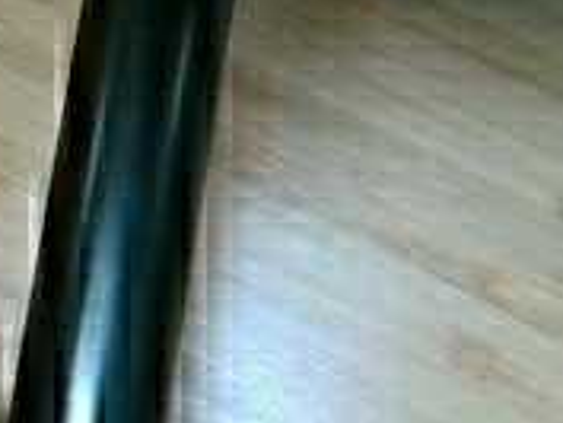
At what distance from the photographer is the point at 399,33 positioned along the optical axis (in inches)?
8.16

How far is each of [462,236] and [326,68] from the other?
0.146ft

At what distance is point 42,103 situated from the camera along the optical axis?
0.658ft

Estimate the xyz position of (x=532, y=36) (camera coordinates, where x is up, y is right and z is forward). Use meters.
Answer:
(0.037, 0.052, 0.209)

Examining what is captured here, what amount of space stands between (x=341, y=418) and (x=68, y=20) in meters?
0.10

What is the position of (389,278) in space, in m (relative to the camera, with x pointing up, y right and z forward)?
(-0.013, 0.022, 0.205)

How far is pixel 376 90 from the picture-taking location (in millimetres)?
207

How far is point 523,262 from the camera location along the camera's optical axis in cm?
20.6

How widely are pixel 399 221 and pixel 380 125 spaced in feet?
0.07

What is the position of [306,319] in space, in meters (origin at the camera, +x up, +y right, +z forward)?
(-0.022, 0.005, 0.203)

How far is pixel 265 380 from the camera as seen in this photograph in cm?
20.2

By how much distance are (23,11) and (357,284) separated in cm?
9.0

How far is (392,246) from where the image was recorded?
205mm

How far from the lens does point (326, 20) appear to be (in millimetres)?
207

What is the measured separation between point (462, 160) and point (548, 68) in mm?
26

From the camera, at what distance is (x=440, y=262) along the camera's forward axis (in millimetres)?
205

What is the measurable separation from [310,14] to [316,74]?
13 millimetres

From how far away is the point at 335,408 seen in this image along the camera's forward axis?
0.20m
